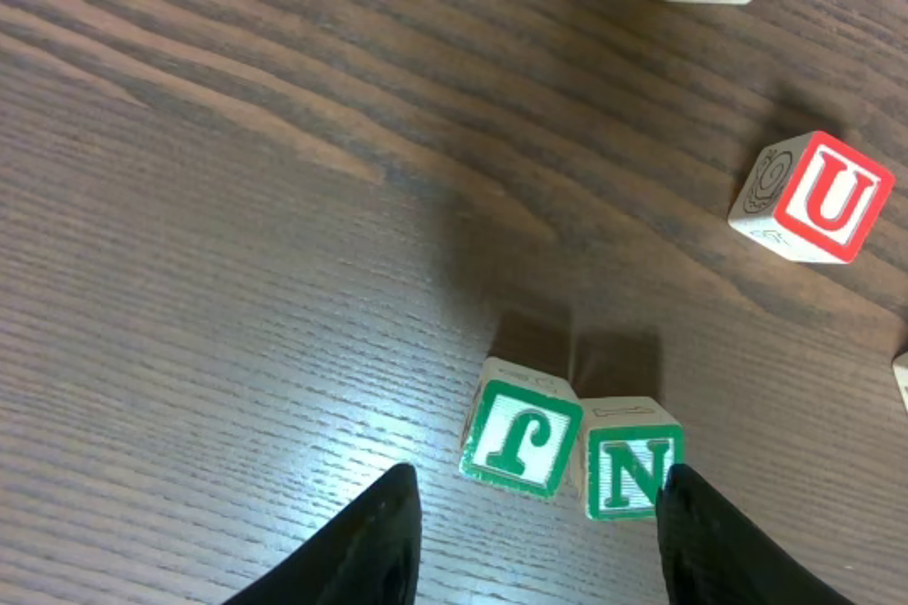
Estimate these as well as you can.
Question: how far is the cube at column 522, row 427 away from the gripper tips
Answer: 2.5 inches

Question: Determine the displacement, expressed in the gripper frame, that brings the fingertips to the block at column 806, row 210.
Answer: Right: 3.2 inches, up: 1.0 inches and forward: 3.4 inches

